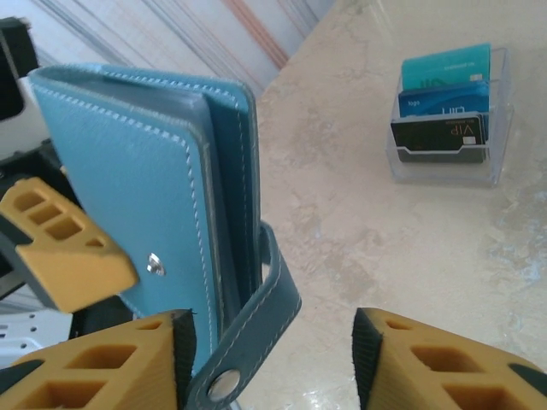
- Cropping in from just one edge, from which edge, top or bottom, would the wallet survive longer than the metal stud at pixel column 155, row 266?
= bottom
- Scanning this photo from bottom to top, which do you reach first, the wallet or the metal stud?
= the metal stud
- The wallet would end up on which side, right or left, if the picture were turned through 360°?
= left
